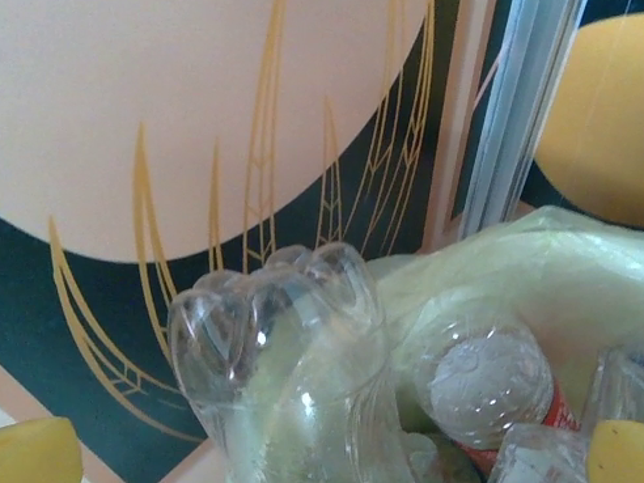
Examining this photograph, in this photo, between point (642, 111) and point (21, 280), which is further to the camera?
point (642, 111)

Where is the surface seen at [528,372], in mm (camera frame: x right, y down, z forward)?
(98, 62, 243)

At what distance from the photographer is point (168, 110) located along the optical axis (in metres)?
0.205

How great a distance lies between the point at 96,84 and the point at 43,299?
0.291 feet

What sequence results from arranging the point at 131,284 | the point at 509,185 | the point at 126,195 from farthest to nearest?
the point at 509,185 > the point at 131,284 > the point at 126,195

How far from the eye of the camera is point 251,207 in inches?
10.78

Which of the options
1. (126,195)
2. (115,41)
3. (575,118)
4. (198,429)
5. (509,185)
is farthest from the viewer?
(509,185)

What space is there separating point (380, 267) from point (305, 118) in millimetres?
95

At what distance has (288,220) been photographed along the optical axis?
1.000ft

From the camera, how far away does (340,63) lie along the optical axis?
266mm

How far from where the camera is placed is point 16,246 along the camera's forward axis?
0.613 ft

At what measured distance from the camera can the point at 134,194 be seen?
213 millimetres

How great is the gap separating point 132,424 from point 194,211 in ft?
0.458

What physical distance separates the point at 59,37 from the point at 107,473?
248mm

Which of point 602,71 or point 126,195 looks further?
point 602,71

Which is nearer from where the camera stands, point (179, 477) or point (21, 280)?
point (21, 280)

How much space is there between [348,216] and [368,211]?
2.4 centimetres

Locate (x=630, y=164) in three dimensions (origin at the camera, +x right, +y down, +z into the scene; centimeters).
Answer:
(24.6, -6.2, 40.9)

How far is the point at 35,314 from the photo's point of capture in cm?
20.8

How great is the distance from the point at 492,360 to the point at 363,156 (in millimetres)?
149

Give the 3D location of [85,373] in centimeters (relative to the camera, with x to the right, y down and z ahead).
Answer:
(-11.3, 6.3, 24.6)

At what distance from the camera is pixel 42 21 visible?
6.13 inches

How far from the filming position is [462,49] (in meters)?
0.348
